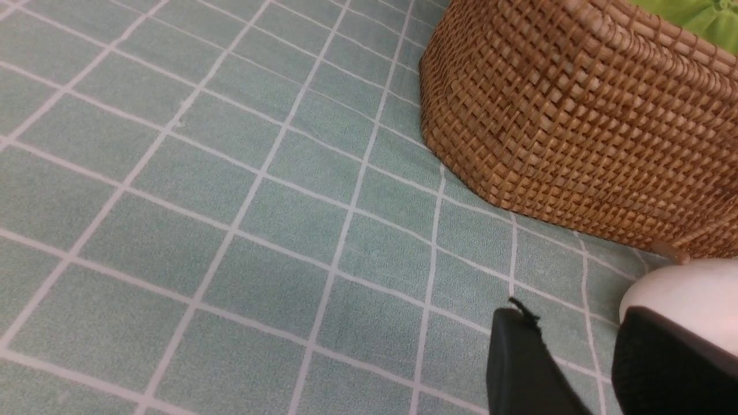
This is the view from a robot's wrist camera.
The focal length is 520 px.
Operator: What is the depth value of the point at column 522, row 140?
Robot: about 28.5 centimeters
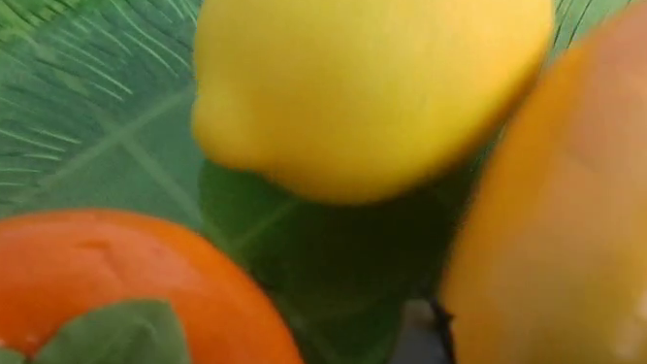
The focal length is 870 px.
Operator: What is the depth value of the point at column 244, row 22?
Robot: about 17.5 centimeters
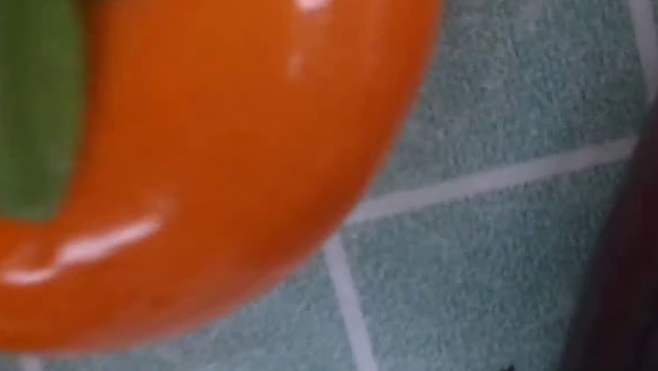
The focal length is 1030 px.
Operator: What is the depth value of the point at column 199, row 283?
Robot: about 9.9 centimeters
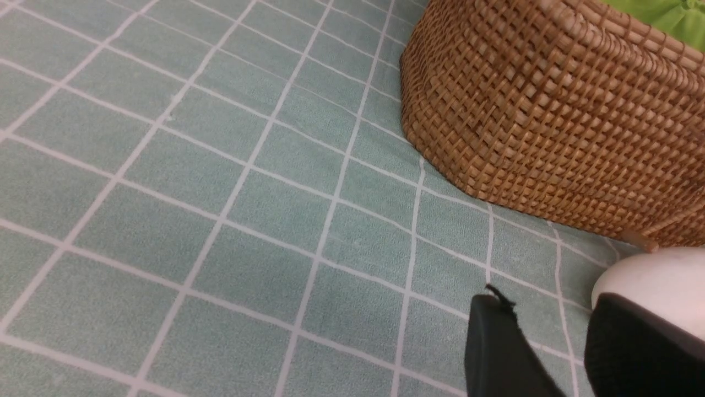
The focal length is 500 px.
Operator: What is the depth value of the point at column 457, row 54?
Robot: about 29.3 centimeters
